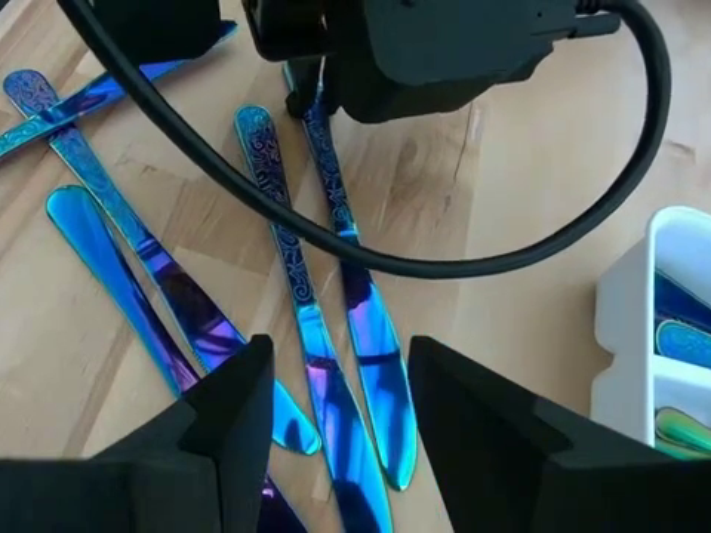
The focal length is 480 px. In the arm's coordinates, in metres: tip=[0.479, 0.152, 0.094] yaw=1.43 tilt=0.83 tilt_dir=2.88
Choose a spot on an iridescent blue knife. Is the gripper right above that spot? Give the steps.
Iridescent blue knife: pixel (350, 459)
Spot straight below the gripper: (290, 420)
Offset right in the image ≈ 0.024 m
Offset up in the image ≈ -0.015 m
Image right, in the arm's axes = (cos(yaw), sin(yaw)) = (cos(1.43), sin(1.43)) = (0.140, 0.990)
Image up, in the arm's axes = (-sin(yaw), cos(yaw)) = (-0.990, 0.140)
Move = offset right · image right + offset up · image up = 0.024 · (0.140, 0.990) + (-0.015) · (-0.990, 0.140) = (0.018, 0.022) m
New position = tip + move = (0.479, 0.152) + (0.018, 0.022) = (0.497, 0.174) m
Distance to move = √(0.018² + 0.022²) = 0.028 m
Lined up (within 0.02 m)? 0.028 ≥ 0.02, so no
